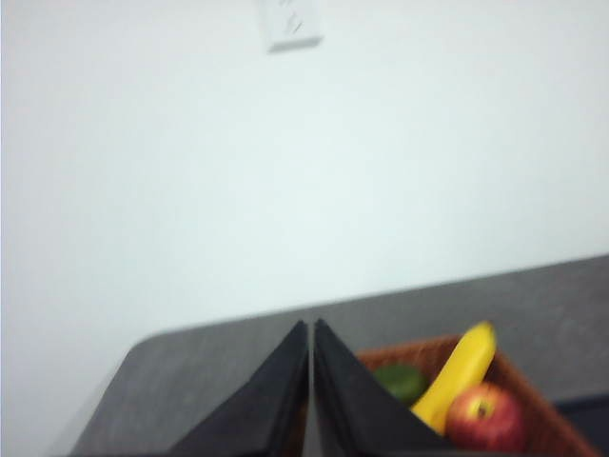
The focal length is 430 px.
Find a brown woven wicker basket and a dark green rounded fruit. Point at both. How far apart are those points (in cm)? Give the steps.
Brown woven wicker basket: pixel (553, 437), depth ~ 38.2 cm
Dark green rounded fruit: pixel (402, 380), depth ~ 47.8 cm
Difference across the image ~ 11.4 cm
Depth difference = 47.8 - 38.2 = 9.6 cm
Total distance = sqrt(difference across the image**2 + depth difference**2) = sqrt(11.4**2 + 9.6**2) = 14.9 cm
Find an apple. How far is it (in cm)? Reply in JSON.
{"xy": [485, 421], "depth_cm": 38.7}
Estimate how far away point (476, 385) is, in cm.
45.6
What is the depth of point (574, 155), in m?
0.792
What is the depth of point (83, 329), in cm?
75.6
